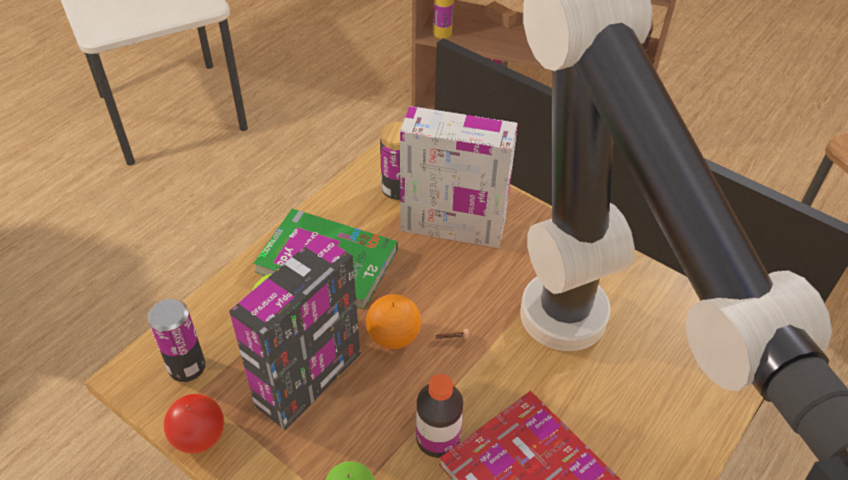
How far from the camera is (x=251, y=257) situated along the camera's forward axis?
1.333m

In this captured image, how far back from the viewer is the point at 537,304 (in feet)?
4.049

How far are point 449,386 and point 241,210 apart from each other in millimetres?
1647

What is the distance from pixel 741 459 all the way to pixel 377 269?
121.0 cm

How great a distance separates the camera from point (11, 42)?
3090 millimetres

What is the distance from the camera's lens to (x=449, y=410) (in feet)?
3.390

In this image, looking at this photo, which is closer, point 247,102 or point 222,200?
point 222,200

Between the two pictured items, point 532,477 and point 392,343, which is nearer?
point 532,477

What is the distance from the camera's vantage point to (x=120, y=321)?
7.393 ft

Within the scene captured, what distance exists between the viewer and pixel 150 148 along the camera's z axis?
8.907 feet

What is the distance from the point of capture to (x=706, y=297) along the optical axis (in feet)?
2.928

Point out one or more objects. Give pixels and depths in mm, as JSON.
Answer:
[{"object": "can", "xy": [177, 340], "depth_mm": 1099}]

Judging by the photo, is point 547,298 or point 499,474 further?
point 547,298

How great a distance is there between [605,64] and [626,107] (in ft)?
0.174

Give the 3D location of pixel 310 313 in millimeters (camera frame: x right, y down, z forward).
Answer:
(-141, 91, 1027)

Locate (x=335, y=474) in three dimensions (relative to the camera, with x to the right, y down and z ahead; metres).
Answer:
(-0.110, 0.291, 1.028)

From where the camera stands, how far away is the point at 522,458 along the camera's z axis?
1085 mm

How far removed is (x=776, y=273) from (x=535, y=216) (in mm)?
534
